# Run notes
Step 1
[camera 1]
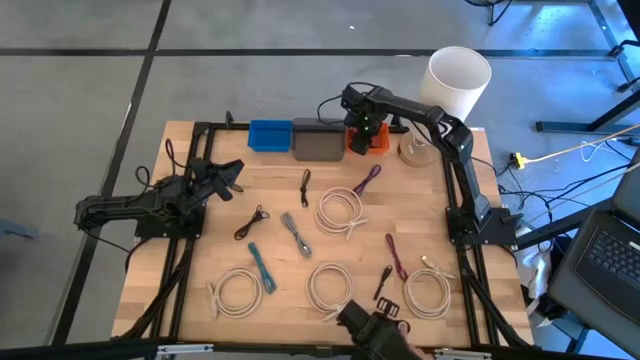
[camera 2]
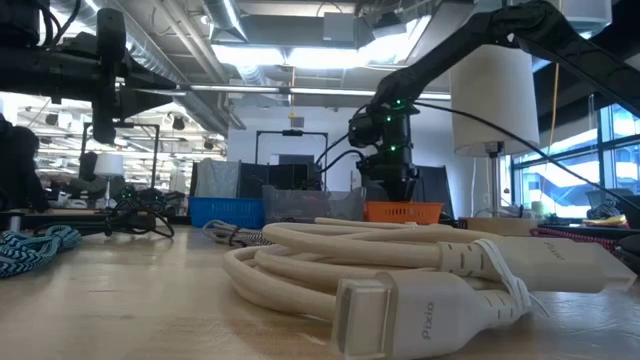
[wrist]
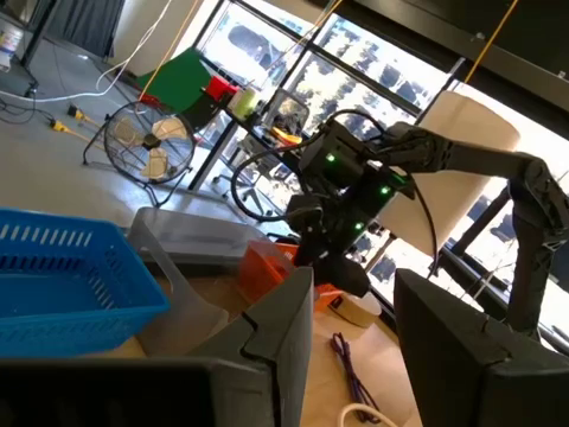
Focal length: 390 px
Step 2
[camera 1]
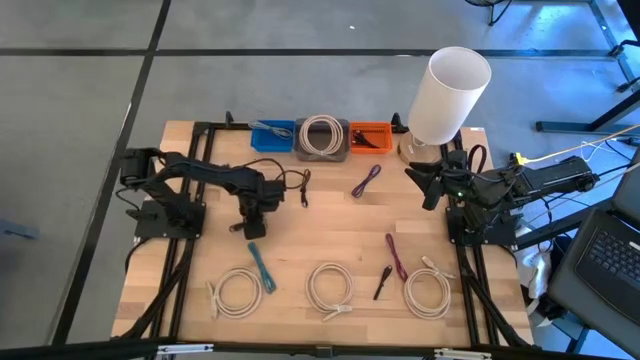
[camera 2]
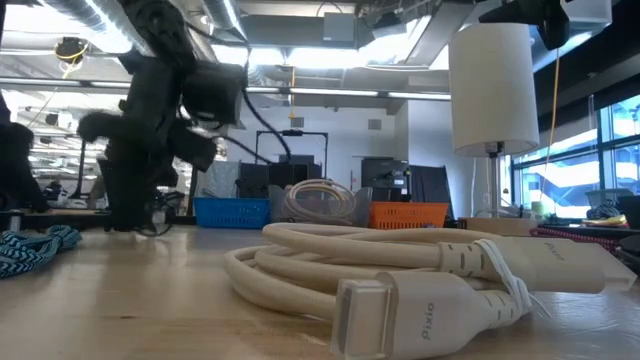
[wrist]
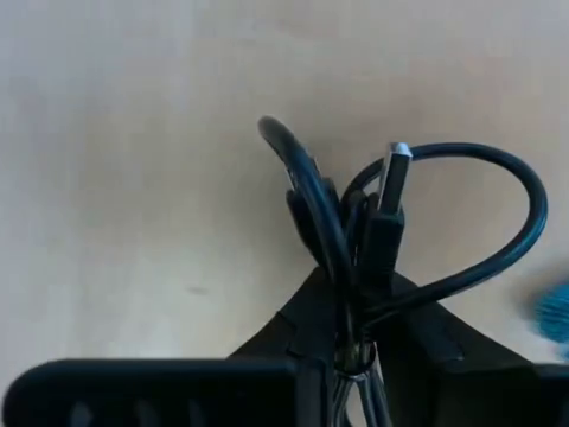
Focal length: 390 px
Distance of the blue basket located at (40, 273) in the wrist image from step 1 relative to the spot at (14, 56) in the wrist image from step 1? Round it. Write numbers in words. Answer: Three hundred seventy-four centimetres
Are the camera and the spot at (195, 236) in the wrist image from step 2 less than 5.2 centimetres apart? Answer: No
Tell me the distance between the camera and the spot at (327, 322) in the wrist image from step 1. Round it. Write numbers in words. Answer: Sixty-two centimetres
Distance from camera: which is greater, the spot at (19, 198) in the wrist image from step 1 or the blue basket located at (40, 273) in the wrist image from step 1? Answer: The spot at (19, 198) in the wrist image from step 1
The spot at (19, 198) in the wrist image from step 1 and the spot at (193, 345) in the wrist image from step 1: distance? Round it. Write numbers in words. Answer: One hundred ninety-four centimetres
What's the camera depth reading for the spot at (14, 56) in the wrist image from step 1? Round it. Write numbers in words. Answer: Three hundred twenty-five centimetres
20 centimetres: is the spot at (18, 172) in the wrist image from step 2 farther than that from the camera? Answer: No
